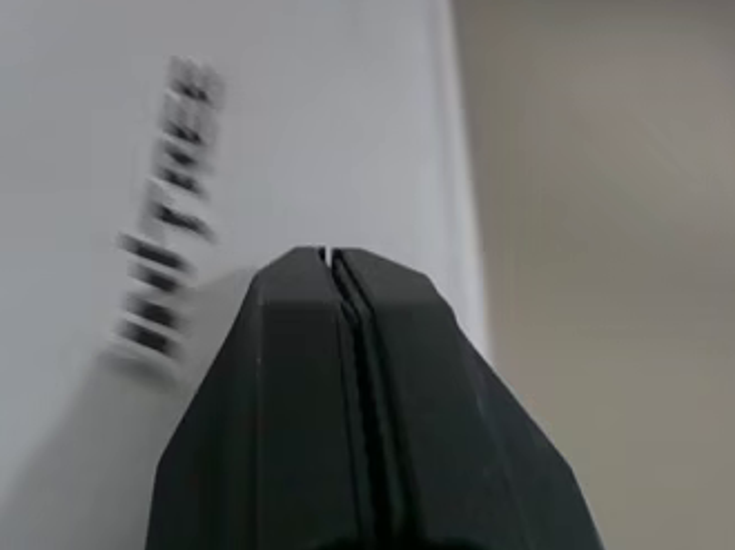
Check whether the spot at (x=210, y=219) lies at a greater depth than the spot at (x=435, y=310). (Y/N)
Y

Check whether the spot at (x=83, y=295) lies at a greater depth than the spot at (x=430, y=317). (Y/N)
Y

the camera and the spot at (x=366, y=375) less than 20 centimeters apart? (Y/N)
Y

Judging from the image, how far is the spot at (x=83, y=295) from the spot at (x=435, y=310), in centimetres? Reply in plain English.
Looks like 4.3 centimeters.

